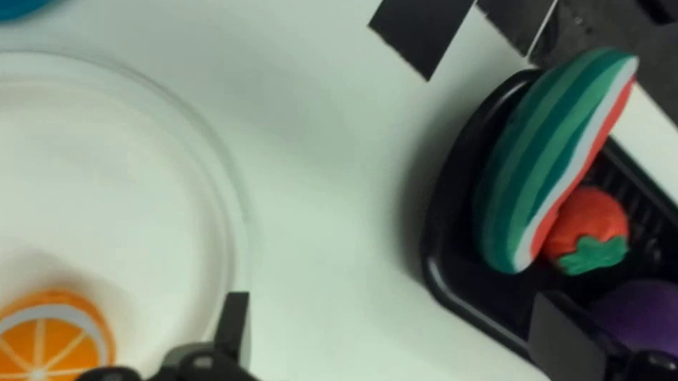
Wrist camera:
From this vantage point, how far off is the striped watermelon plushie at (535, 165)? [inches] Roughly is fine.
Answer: 10 in
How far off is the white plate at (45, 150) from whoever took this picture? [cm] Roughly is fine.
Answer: 23 cm
